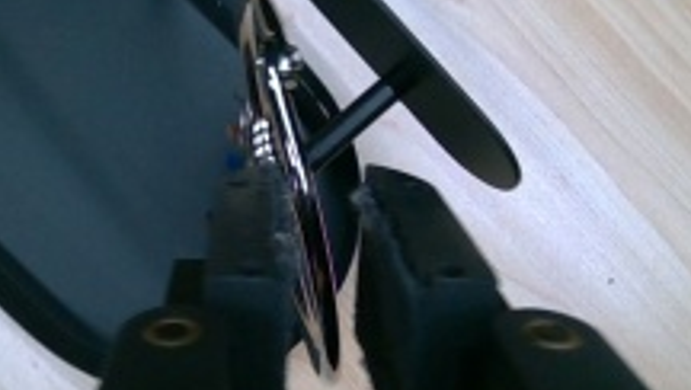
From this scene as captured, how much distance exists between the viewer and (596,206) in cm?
33.3

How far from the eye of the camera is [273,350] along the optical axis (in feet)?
0.26

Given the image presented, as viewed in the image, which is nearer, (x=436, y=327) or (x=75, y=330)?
(x=436, y=327)

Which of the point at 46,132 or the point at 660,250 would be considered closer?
the point at 46,132

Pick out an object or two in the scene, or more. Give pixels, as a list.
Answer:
- ring [289, 183]
- peg [353, 123]

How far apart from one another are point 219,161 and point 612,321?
0.636 feet

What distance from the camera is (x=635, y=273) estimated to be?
336 millimetres

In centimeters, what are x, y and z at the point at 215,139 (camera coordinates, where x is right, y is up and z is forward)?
(-5.8, 2.5, 30.3)

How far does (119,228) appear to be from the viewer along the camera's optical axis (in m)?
0.30

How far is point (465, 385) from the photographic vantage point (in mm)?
83

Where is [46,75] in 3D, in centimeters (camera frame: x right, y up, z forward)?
(-13.1, 5.3, 29.1)

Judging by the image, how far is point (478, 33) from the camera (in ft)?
1.07

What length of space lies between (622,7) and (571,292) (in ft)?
0.44

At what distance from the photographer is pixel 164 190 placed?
0.30 metres

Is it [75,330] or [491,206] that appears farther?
[491,206]

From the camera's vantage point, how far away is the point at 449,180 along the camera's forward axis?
323 mm

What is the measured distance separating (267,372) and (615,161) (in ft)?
0.95

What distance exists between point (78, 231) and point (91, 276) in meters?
0.02
